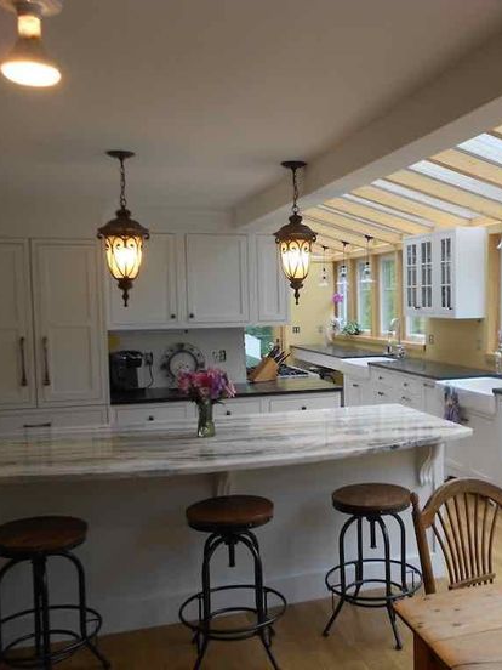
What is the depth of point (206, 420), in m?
3.225
